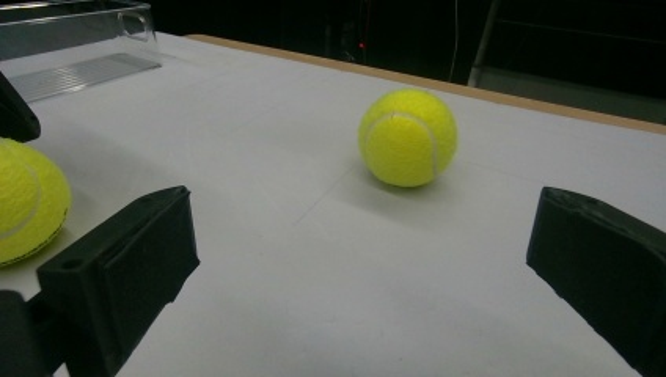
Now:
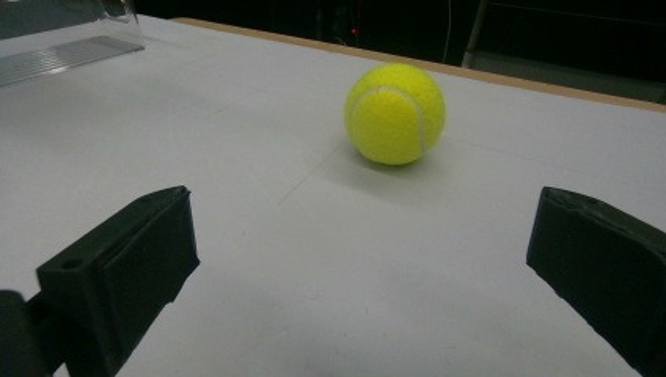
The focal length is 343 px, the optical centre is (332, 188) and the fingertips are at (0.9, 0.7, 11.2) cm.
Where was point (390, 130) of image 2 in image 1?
[404, 154]
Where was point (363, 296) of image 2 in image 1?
[378, 318]
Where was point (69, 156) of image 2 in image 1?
[92, 173]
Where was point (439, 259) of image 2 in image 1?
[451, 283]
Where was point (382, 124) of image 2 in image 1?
[395, 149]
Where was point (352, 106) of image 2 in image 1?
[367, 130]
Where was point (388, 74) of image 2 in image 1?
[402, 100]
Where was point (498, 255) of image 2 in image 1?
[508, 278]
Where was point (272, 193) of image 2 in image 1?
[287, 214]
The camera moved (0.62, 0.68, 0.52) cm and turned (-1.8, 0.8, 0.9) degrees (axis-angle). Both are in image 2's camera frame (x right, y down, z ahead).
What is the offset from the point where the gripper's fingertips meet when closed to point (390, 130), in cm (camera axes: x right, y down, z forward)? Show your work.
Match in image 1: (404, 154)
Lens distortion: small
Corrected for the turn = (404, 154) rotated by (1.8, -0.8, -0.9) degrees = (399, 142)
Disparity in y = 142 - 130 = 12 px
Pixels from centre = 142 - 188 = -46 px
Depth = (focal length * move down - pixels from centre * move ahead) / disparity = (343 * 0.68 - (-46) * 0.52) / 12 = (233.24 - (-23.92)) / 12 = 257.16 / 12 = 21.4 cm
Right of the camera = (x - centre x) * depth / focal length = (390 - 332) * 21.4 / 343 = 3.6 cm
Down from the camera = (y - centre y) * depth / focal length = (130 - 188) * 21.4 / 343 = -3.6 cm
Offset = (right, down, depth) - fingertips = (3.6, -3.6, 21.4) - (0.9, 0.7, 11.2) = (2.7, -4.3, 10.2) cm
Would the fingertips close on that exact spot? no
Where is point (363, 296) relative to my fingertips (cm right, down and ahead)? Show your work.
Match in image 1: (378, 318)
Lens distortion: small
Corrected for the turn = (378, 318) rotated by (1.8, -0.8, -0.9) degrees = (375, 305)
Disparity in x = 375 - 363 = 12 px
Pixels from centre = 375 - 332 = 43 px
Depth = (focal length * move right - pixels from centre * move ahead) / disparity = (343 * 0.62 - 43 * 0.52) / 12 = (212.66 - 22.36) / 12 = 190.3 / 12 = 15.9 cm
Right of the camera = (x - centre x) * depth / focal length = (363 - 332) * 15.9 / 343 = 1.4 cm
Down from the camera = (y - centre y) * depth / focal length = (296 - 188) * 15.9 / 343 = 5.0 cm
Offset = (right, down, depth) - fingertips = (1.4, 5.0, 15.9) - (0.9, 0.7, 11.2) = (0.5, 4.3, 4.7) cm
Would the fingertips close on that exact spot? no
